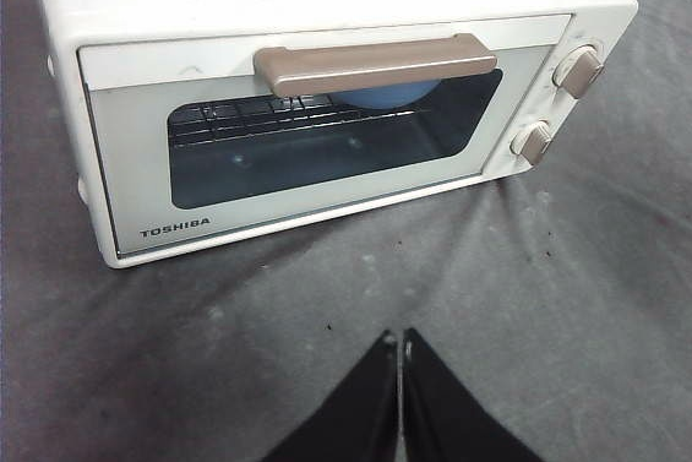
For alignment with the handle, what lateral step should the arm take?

1.4 cm to the left.

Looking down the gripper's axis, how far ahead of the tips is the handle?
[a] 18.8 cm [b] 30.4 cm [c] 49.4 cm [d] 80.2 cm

[a]

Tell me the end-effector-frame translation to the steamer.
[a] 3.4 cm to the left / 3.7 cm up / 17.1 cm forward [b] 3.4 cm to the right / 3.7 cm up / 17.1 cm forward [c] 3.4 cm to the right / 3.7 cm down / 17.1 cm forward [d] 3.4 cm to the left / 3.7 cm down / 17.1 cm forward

[a]

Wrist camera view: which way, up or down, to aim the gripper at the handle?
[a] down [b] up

[b]

